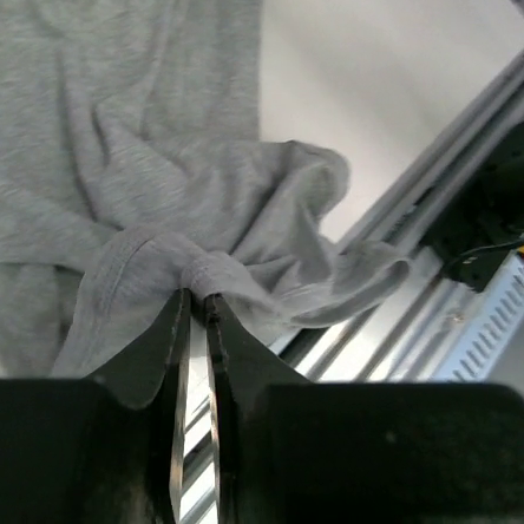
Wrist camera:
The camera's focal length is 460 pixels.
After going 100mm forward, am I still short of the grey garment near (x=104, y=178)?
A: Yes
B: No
A: Yes
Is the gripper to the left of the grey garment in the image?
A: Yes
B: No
B: No
